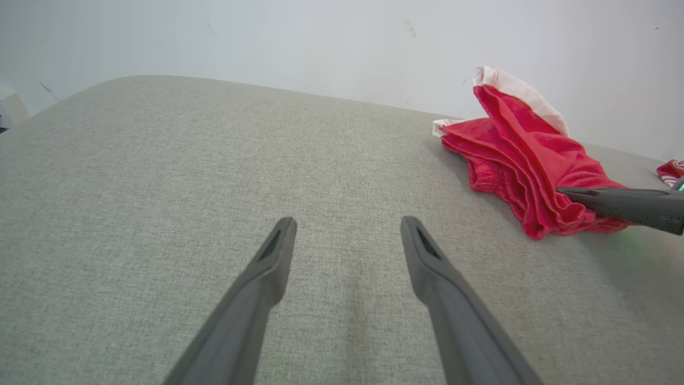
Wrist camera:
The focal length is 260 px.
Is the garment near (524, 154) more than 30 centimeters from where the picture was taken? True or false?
False.
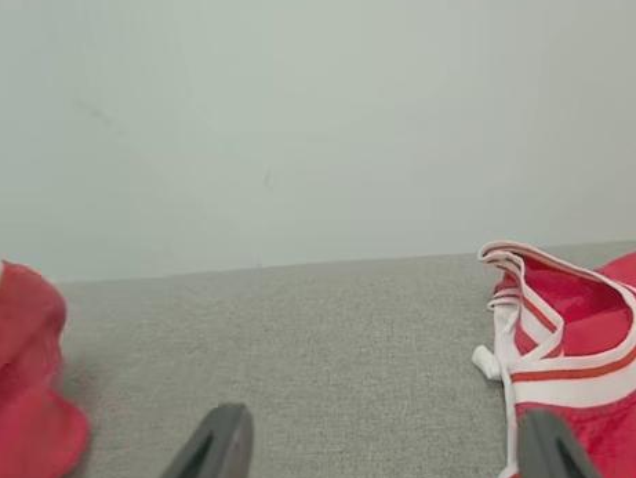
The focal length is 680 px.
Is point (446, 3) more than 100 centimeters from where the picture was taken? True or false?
False.
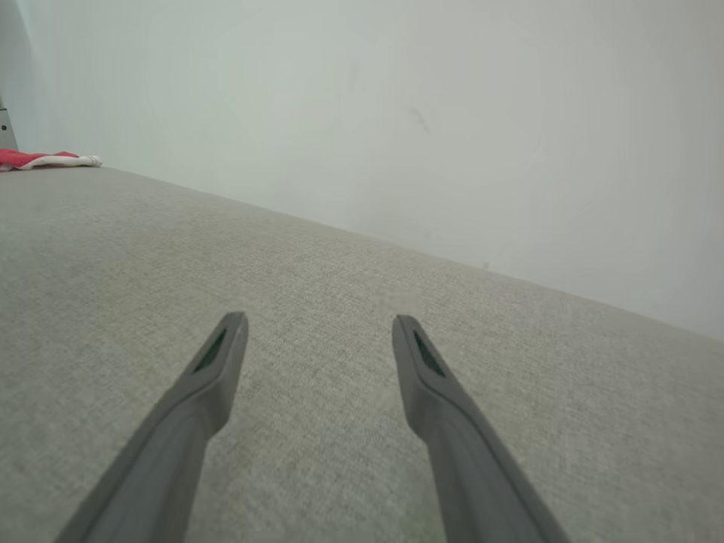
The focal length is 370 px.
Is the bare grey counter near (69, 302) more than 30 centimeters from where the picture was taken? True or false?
False.
